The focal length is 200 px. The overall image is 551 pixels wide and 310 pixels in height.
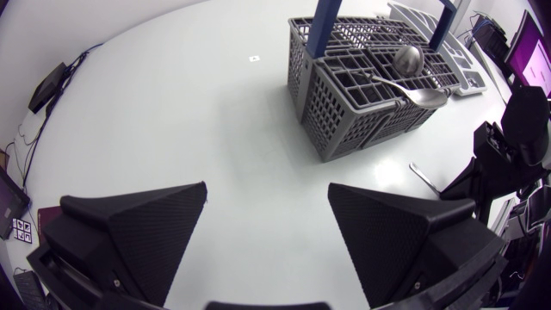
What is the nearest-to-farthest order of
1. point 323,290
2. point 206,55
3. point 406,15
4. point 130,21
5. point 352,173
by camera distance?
1. point 323,290
2. point 352,173
3. point 206,55
4. point 406,15
5. point 130,21

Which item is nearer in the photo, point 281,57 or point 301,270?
point 301,270

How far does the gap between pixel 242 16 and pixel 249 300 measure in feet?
1.83

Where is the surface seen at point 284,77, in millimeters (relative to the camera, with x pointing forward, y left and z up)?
(315, -29, 106)

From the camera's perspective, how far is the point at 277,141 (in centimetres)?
26.1

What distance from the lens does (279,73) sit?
1.045 ft

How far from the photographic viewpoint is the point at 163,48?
1.236 feet

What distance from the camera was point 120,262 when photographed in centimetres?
3.8

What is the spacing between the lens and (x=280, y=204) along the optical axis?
22.4 cm

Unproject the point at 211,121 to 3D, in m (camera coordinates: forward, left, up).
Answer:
(0.278, 0.082, 0.027)

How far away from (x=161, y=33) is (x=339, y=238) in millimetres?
592

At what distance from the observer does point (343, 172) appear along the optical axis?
0.24 metres

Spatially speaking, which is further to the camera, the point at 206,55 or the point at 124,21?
the point at 124,21

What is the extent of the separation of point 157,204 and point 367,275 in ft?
0.31

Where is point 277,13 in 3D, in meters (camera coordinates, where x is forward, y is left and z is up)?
(0.426, -0.026, 0.327)

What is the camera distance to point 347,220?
0.294ft

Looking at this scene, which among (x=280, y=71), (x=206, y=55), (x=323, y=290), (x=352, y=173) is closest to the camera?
(x=323, y=290)

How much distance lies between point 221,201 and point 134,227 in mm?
183

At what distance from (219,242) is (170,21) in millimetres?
576

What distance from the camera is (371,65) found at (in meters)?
0.16

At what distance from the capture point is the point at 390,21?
0.22 meters

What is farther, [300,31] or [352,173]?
[352,173]

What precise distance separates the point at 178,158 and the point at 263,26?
34.0 cm
